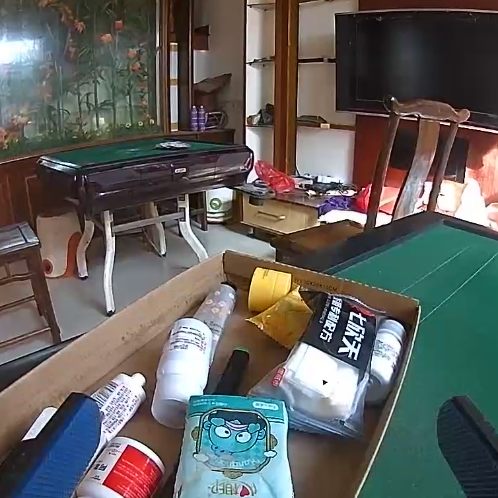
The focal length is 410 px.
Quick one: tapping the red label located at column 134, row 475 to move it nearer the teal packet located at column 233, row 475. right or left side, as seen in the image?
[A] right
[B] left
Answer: [B]
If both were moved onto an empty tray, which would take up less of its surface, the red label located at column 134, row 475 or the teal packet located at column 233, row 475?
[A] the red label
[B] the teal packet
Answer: [A]
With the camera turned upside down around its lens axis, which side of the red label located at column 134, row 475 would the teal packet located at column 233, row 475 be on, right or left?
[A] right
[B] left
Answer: [B]
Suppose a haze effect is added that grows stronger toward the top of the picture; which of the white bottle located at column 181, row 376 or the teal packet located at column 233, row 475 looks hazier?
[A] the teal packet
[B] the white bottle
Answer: [B]
